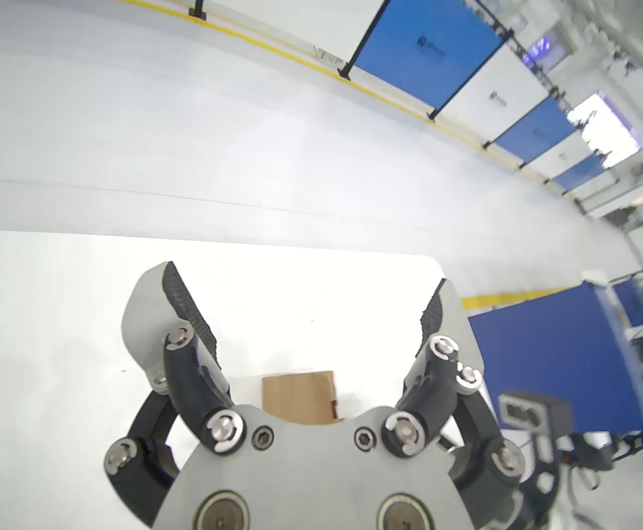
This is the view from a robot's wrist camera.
Looking at this photo, what's the depth of the spot at 217,72?

I'd say 1.5 m.

Is the spot at 170,39 or the spot at 422,183 the nearer one?

That's the spot at 170,39.

between the spot at 248,450 and the spot at 244,17 which is further from camera

That would be the spot at 244,17.

Where along the depth axis is the spot at 527,112, counting from the camera?

Roughly 3.2 m from the viewpoint.

